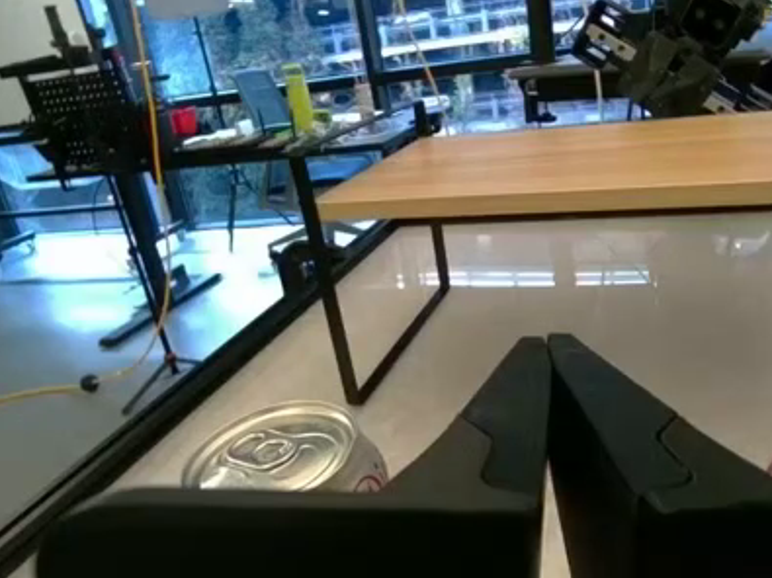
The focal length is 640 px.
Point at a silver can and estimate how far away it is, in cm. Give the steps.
Location: (294, 448)
Edges: (202, 447), (374, 447)
Apparent span = 374 - 202 = 172 px
Actual span ~ 5.3 cm
Distance = focal length * actual span / apparent span = 640 * 5.3 / 172 = 19.7 cm
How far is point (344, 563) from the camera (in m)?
0.036
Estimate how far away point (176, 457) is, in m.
0.404
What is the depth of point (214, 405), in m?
0.462
